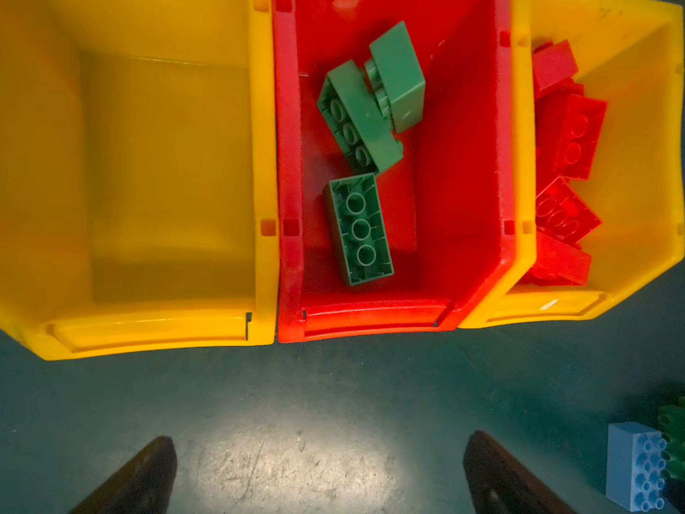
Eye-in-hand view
which direction does the blue brick seen at (635, 482) need to be dragged to reach the green lego seen at (352, 198), right or left?
left

Does shifting the gripper leftward increase its distance from the yellow bin seen at (101, 108)?
no

Up or down: which image direction moves the gripper toward the green lego seen at (352, 198)?
up

